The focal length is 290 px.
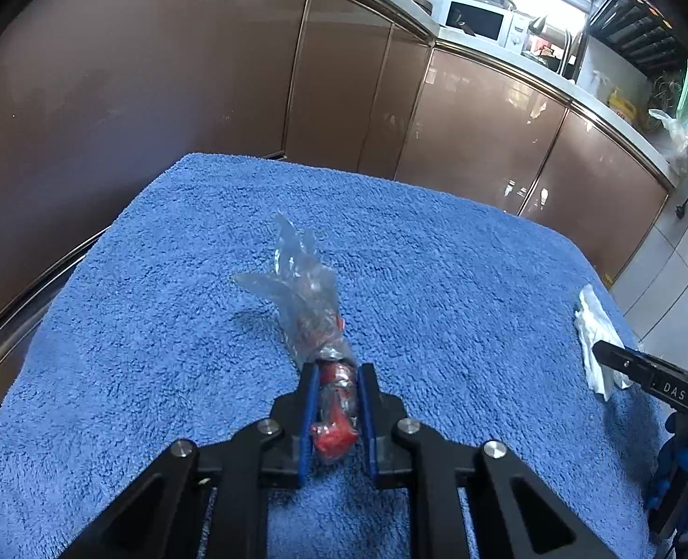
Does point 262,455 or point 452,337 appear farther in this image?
point 452,337

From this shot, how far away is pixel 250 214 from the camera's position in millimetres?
213

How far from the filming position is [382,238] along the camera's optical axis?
223mm

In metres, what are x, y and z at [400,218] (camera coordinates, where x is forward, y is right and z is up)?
(0.251, 0.051, 0.056)

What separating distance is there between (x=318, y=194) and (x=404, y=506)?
243 millimetres

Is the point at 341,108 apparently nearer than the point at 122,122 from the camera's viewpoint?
No

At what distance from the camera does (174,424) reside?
0.318 feet

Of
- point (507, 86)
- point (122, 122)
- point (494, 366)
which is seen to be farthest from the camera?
point (507, 86)

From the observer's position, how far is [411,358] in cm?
14.8

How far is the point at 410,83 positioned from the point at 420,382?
0.840 metres

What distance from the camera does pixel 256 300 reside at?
15.6cm

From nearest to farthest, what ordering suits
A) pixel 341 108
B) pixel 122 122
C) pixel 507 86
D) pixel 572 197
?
pixel 122 122 → pixel 341 108 → pixel 507 86 → pixel 572 197

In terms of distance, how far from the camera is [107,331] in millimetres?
117

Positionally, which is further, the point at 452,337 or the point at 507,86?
the point at 507,86

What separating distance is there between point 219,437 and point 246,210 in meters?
0.171

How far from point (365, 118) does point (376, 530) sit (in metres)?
0.701

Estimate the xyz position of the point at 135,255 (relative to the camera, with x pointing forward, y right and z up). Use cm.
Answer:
(16.0, -14.5, 1.9)

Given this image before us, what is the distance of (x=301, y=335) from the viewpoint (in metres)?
0.133

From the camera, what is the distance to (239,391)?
0.385 feet

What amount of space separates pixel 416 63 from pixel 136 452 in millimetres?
936

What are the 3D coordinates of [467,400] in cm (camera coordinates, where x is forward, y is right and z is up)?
(13.4, 6.8, -6.5)

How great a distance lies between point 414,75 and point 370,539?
0.927m

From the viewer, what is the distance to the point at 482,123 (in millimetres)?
701
